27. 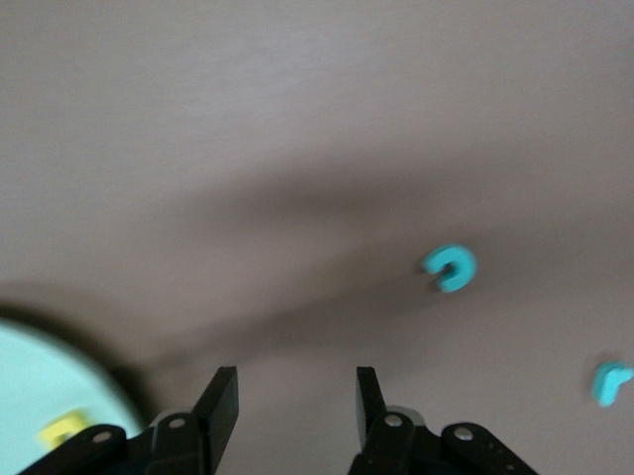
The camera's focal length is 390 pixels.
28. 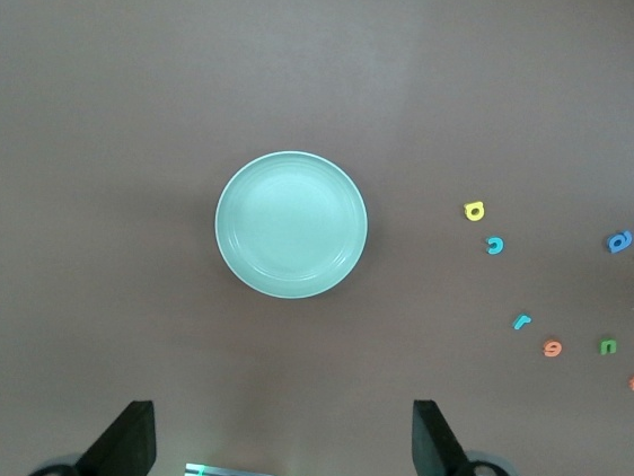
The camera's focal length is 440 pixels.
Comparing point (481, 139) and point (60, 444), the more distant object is point (60, 444).
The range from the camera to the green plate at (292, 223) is 59.2cm.
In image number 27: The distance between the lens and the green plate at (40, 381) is 21.4cm.
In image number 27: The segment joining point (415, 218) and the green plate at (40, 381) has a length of 22.8cm.
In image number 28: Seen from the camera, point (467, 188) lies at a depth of 59.6cm.
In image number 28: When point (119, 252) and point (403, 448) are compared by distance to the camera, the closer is point (119, 252).
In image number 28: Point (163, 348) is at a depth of 63.5cm.
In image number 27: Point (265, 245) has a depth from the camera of 20.6cm.
